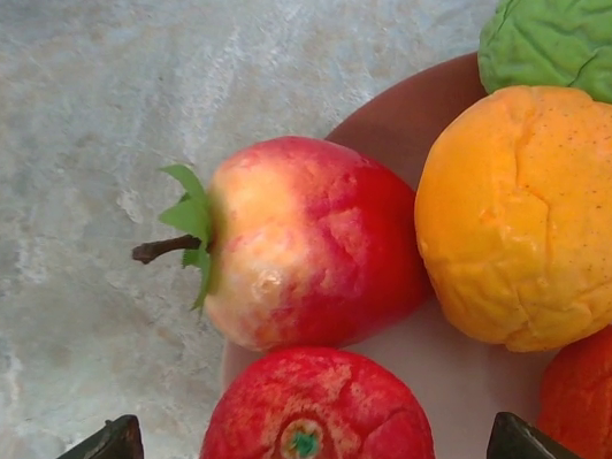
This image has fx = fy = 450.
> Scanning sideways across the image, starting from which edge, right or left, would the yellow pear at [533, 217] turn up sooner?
Right
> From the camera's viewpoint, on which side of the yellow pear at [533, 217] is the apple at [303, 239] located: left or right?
Left
